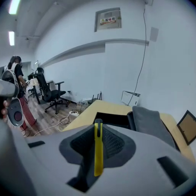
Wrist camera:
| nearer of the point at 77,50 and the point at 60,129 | point at 60,129 |
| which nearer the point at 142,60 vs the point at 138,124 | point at 138,124 |
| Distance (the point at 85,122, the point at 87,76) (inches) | 43.1 |
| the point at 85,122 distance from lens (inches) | 9.9 |
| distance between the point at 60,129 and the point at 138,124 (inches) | 48.1 |
